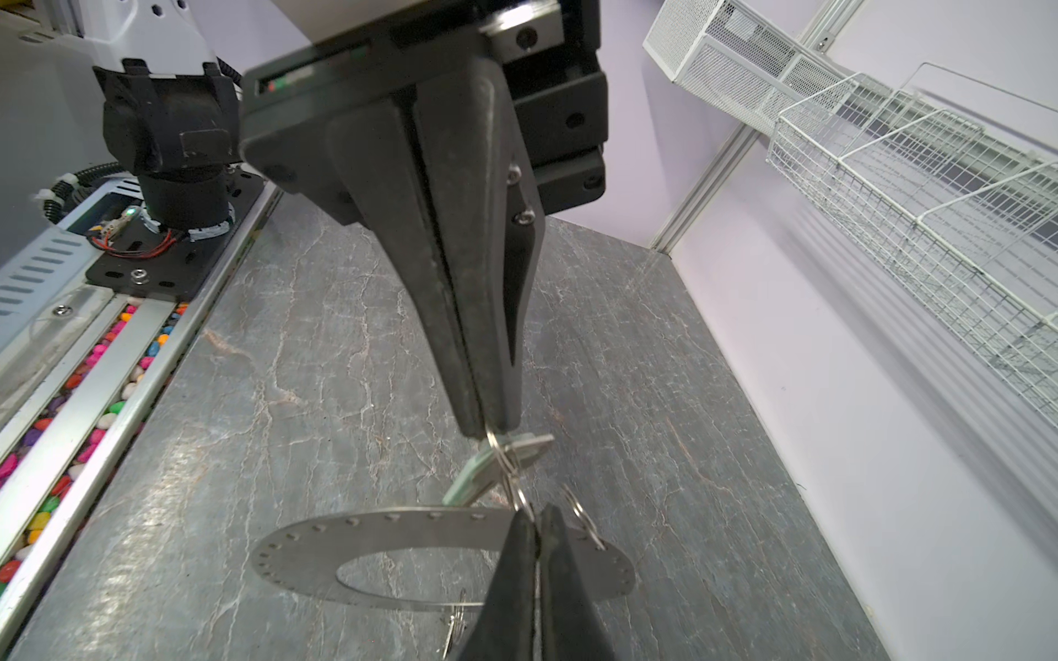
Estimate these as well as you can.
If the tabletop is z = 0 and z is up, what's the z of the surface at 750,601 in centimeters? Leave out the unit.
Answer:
0.0
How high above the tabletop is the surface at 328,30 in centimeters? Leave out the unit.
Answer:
29.6
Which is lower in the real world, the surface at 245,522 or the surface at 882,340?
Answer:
surface at 245,522
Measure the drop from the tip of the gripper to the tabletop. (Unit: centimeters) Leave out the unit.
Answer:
23.4
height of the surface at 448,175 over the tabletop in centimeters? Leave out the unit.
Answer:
29.0
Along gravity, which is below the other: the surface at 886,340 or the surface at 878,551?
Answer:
surface at 878,551
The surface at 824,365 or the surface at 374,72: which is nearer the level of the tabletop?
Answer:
surface at 824,365
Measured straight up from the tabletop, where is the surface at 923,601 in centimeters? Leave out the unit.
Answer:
5.1
